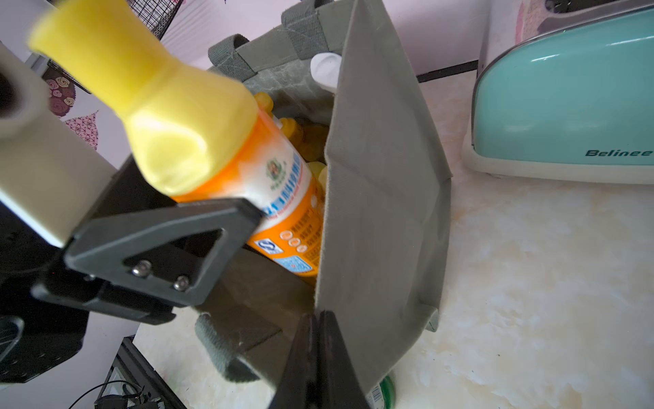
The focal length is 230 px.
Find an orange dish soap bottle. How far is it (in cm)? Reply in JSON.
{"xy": [209, 147], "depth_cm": 8.5}
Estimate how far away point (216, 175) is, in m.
0.091
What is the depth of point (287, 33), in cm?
19.4
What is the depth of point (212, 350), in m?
0.121
